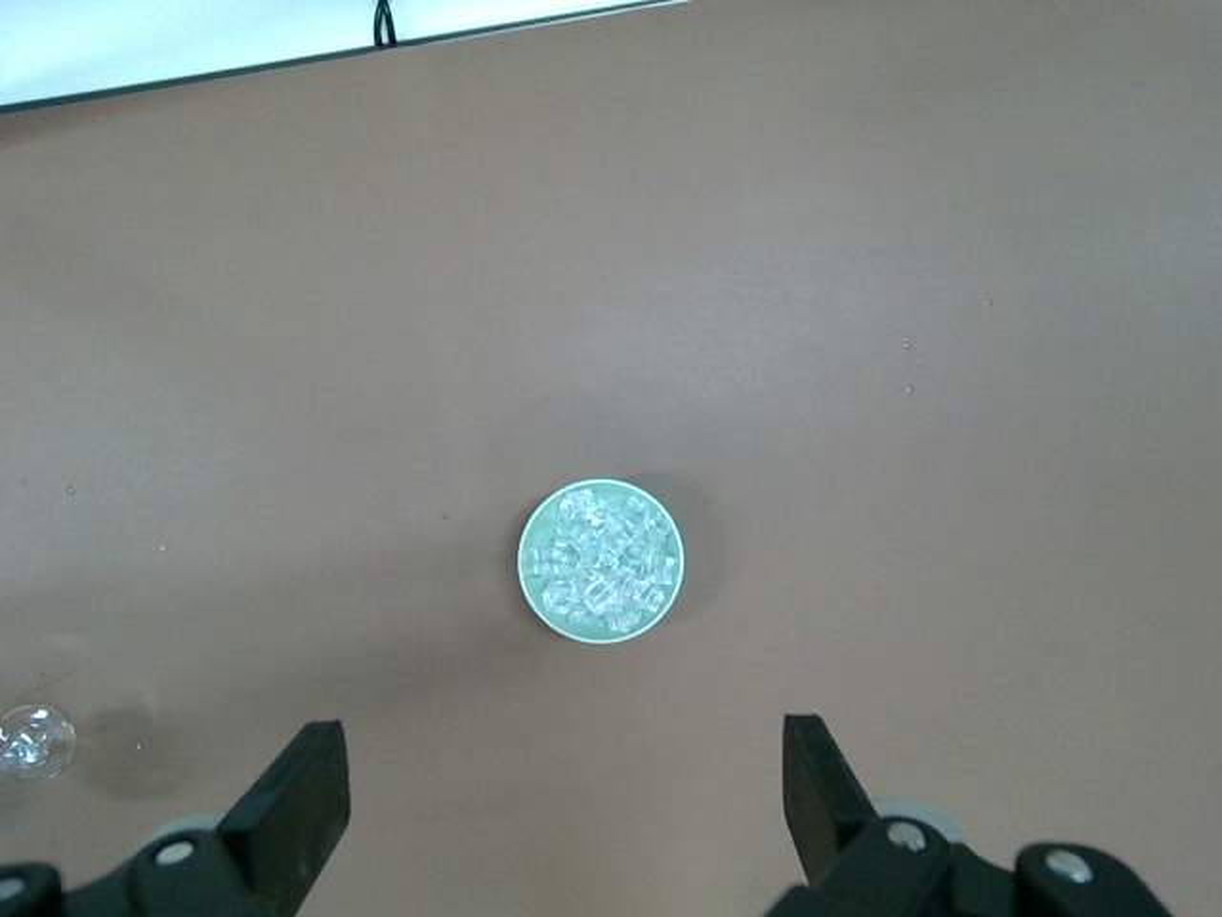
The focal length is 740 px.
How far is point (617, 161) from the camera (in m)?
0.628
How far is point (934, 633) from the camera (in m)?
0.653
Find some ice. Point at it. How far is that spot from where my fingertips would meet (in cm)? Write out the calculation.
Where the fingertips would meet: at (566, 730), depth ≈ 16.4 cm
Ice: at (602, 558), depth ≈ 60.8 cm
Ahead = object depth - fingertip depth = 60.8 - 16.4 = 44.4 cm
Right of the fingertips ≈ 0.0 cm
Down from the fingertips ≈ 2.0 cm
Total distance = √(ahead² + right² + down²) = √(44.4² + 0.0² + 2.0²) = 44.4 cm
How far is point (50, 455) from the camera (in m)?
0.638
